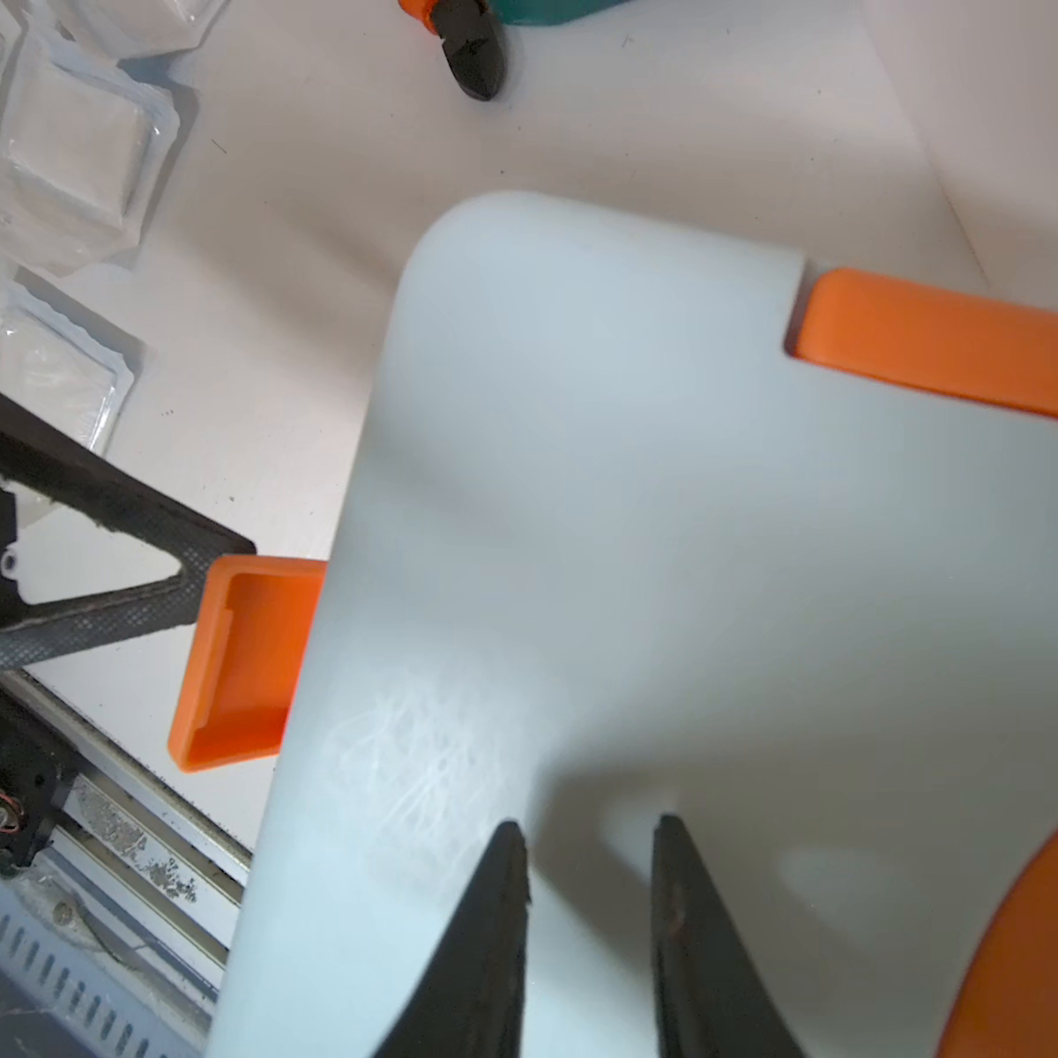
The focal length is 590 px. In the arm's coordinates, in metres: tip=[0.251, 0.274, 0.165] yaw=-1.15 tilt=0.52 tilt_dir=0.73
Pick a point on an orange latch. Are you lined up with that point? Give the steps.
Orange latch: at (241, 659)
Where the gripper would land: (584, 847)
Gap right in the image ≈ -0.096 m
Gap up in the image ≈ 0.018 m
Image right, in the arm's axes = (cos(yaw), sin(yaw)) = (cos(-1.15), sin(-1.15)) = (0.408, -0.913)
Image up, in the arm's axes = (-sin(yaw), cos(yaw)) = (0.913, 0.408)
Move = gap right × image right + gap up × image up = -0.096 × (0.408, -0.913) + 0.018 × (0.913, 0.408) = (-0.023, 0.095) m
New position = tip + move = (0.251, 0.274) + (-0.023, 0.095) = (0.228, 0.369) m
Length of the move = √((-0.023)² + 0.095²) = 0.098 m
Lined up (within 0.02 m)? 0.098 ≥ 0.02, so no
